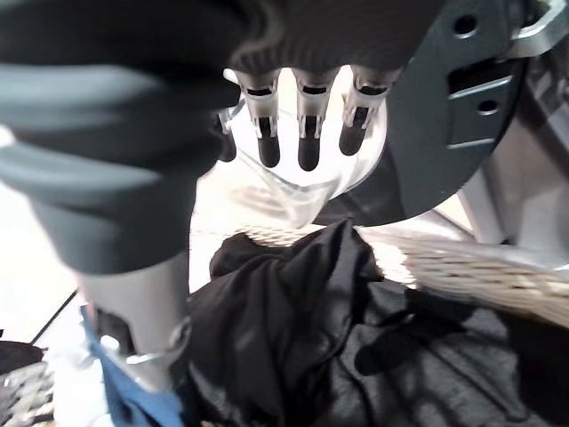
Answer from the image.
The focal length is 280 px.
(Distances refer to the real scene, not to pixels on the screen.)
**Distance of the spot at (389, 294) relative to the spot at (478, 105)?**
The 3D distance between the spot at (478, 105) and the spot at (389, 294) comes to 14.4cm.

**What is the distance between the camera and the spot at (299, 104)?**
The spot at (299, 104) has a depth from the camera of 13.8cm.

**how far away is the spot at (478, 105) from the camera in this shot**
The distance between the lens and the spot at (478, 105) is 19.3cm.

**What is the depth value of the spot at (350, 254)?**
The spot at (350, 254) has a depth from the camera of 19.0cm.

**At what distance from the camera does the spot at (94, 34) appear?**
The spot at (94, 34) sits 3.9cm from the camera.

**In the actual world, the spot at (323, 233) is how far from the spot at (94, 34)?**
Measured in 3D, the distance from the spot at (323, 233) to the spot at (94, 34) is 17.9cm.

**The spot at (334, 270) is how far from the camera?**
The distance from the camera to the spot at (334, 270) is 19.0cm.

